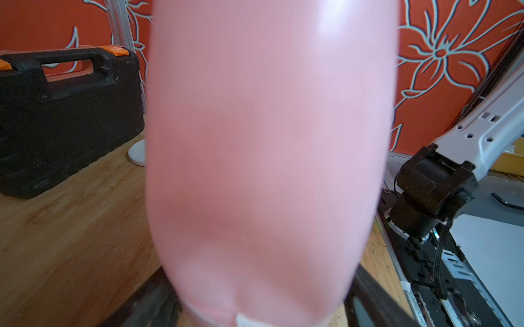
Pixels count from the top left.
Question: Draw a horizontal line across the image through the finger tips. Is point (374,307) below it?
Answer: yes

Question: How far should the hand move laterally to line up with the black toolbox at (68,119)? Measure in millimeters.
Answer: left 334 mm

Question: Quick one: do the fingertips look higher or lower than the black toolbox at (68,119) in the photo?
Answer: lower

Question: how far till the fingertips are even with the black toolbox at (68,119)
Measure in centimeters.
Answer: ~24.2 cm

